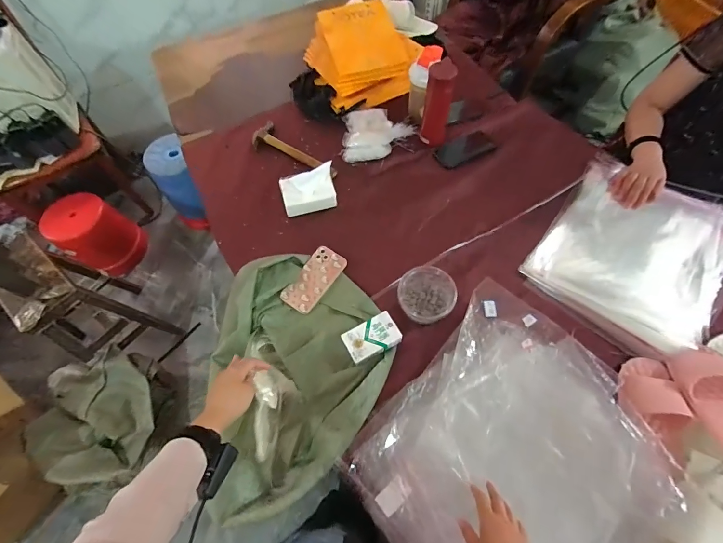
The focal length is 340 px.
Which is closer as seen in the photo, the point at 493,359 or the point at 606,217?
the point at 493,359

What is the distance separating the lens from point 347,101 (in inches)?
38.36

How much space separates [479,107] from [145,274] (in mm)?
1569

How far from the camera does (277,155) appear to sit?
3.118ft

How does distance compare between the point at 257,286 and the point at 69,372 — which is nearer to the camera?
the point at 257,286

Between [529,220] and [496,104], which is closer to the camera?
[529,220]

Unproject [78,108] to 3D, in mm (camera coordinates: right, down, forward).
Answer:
(-1084, -622, 1306)

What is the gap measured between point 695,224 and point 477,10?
1292 mm

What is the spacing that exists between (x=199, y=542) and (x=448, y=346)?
98.9cm

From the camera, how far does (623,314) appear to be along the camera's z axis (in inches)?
26.76

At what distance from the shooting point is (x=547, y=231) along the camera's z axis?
76.6cm

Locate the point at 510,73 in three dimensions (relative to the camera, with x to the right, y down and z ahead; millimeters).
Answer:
(617, -817, 1409)

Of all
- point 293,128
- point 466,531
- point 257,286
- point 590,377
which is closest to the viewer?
point 466,531

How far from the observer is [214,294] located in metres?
1.43

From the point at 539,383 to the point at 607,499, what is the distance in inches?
7.42

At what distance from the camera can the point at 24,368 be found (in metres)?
1.29

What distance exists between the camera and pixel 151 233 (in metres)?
1.61

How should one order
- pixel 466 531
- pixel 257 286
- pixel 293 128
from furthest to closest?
pixel 293 128 → pixel 257 286 → pixel 466 531

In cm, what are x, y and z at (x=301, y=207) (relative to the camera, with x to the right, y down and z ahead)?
(-14.6, -15.5, 82.7)

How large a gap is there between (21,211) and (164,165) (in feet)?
1.86

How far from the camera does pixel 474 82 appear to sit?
104.5 cm

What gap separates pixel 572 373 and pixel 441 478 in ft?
0.95

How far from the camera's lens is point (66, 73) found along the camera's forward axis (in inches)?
51.52
